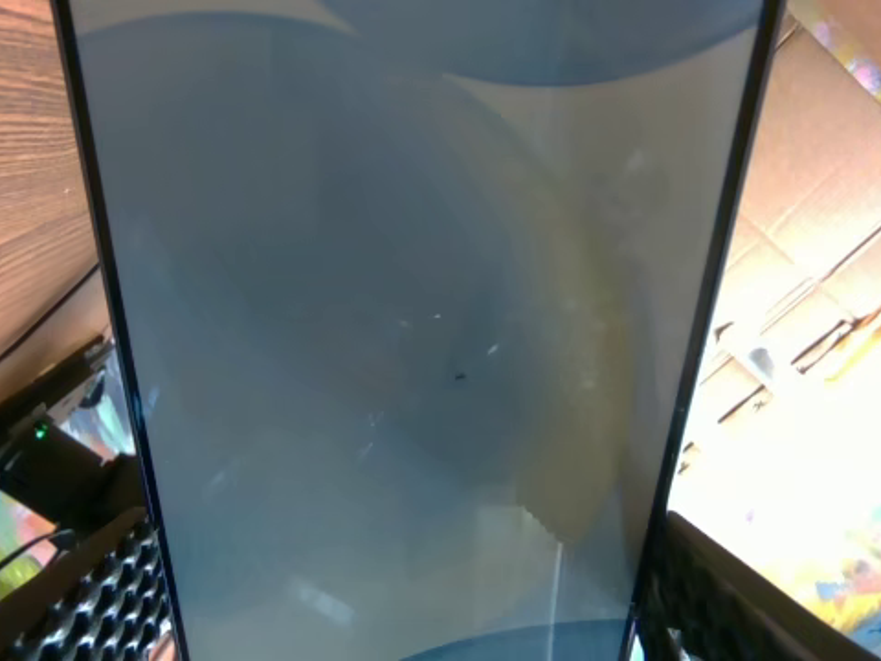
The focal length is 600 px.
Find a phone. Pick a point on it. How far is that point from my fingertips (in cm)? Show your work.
Where the fingertips would meet: at (378, 543), depth ≈ 9.5 cm
Phone: at (413, 184), depth ≈ 6.9 cm
Forward = object depth - fingertip depth = 6.9 - 9.5 = -2.6 cm
Right of the fingertips ≈ 0.4 cm
Down from the fingertips ≈ -5.1 cm
Straight-line distance = sqrt(forward^2 + right^2 + down^2) = sqrt((-2.6)^2 + 0.4^2 + (-5.1)^2) = 5.7 cm
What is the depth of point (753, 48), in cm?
6.2
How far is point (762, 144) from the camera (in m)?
0.835
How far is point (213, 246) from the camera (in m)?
0.073
